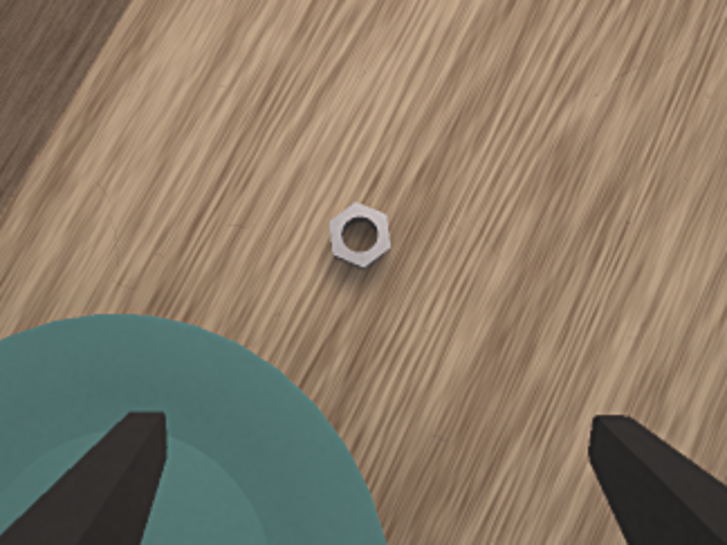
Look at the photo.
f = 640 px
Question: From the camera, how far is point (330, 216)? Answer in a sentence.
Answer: The camera is 30.0 cm from point (330, 216).

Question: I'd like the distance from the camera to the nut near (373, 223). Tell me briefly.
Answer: About 28.7 cm.

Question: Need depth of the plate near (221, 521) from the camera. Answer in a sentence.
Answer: The plate near (221, 521) sits about 28.2 cm away.

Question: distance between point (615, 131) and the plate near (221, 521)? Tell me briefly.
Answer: Best guess: 24.9 cm.

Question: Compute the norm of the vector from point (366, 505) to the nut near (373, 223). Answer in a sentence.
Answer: My estimate is 11.6 cm.

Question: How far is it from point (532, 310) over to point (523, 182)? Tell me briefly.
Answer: Close to 5.9 cm.

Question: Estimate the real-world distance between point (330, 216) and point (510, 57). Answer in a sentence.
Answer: They're about 11.6 cm apart.

